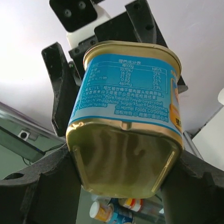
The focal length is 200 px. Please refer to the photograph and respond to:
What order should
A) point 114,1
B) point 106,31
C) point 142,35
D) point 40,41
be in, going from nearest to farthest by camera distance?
point 142,35 → point 106,31 → point 114,1 → point 40,41

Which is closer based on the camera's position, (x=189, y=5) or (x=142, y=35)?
(x=142, y=35)

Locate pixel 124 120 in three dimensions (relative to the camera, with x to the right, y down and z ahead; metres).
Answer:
(0.005, 0.003, 0.081)

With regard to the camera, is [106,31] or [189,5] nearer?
[106,31]

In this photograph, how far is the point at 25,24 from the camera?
0.656 m

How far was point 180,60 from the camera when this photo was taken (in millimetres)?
724

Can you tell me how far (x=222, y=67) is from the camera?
2.410 feet

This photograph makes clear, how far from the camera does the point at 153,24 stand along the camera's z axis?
17.4 centimetres

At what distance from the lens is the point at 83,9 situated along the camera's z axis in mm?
223

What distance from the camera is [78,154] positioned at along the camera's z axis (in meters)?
0.095

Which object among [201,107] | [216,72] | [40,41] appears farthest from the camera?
[201,107]

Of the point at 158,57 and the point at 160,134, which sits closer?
the point at 160,134

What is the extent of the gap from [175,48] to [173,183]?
2.255ft

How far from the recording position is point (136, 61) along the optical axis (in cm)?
9.9

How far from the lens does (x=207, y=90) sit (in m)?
0.780

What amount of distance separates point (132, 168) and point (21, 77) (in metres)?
0.746

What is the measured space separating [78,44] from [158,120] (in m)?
0.185

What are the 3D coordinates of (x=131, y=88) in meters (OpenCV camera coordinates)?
(0.009, -0.010, 0.089)

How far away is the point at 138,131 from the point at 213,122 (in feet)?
2.512

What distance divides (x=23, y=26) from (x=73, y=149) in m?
0.691

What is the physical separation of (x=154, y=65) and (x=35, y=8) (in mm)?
665

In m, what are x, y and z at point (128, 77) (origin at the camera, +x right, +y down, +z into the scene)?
(0.008, -0.016, 0.093)

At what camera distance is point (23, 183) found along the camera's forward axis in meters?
0.061
